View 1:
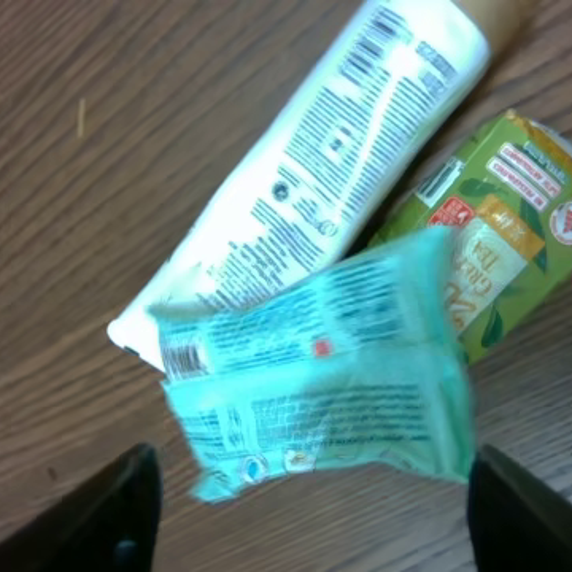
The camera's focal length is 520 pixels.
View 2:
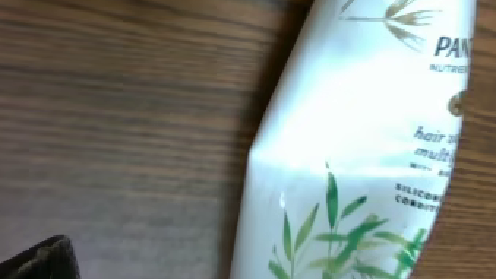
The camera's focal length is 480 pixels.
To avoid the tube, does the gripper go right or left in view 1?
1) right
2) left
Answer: 2) left
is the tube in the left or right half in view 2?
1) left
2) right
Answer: 2) right
